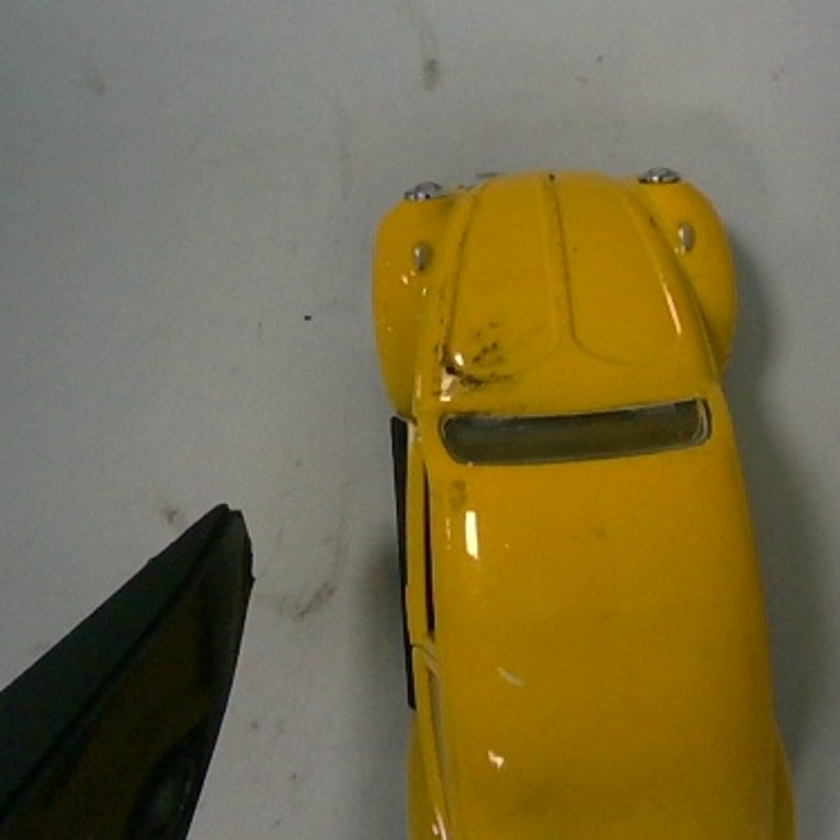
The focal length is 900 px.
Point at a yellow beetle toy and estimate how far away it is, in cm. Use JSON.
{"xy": [576, 505], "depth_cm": 9.6}
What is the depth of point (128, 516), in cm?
13.4
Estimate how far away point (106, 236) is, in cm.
14.4
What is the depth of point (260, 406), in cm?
13.8
